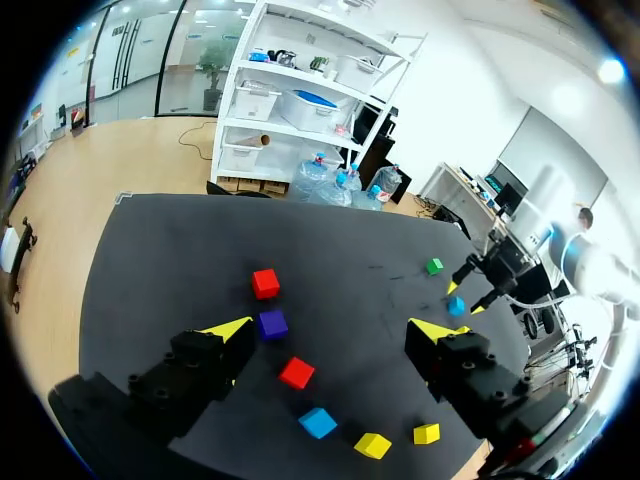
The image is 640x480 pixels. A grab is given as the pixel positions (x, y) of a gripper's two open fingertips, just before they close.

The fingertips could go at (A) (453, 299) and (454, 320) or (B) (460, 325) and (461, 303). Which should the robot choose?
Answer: A

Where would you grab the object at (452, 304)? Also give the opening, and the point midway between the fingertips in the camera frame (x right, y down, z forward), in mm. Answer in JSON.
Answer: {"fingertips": [[451, 296], [459, 323]], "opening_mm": 79, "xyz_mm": [308, 161, 432]}

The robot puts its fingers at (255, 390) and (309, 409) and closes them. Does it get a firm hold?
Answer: No

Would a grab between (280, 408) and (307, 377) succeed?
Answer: No

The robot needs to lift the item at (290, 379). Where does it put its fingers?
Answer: [[275, 363], [310, 384]]

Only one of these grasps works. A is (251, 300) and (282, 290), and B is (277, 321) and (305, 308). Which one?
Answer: A

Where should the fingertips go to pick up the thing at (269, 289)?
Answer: [[241, 297], [283, 277]]

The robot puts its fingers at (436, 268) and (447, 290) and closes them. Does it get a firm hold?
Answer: No

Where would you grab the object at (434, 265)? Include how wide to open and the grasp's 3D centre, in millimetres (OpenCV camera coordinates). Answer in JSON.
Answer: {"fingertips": [[425, 258], [438, 279]], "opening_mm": 68, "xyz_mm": [266, 64, 500]}

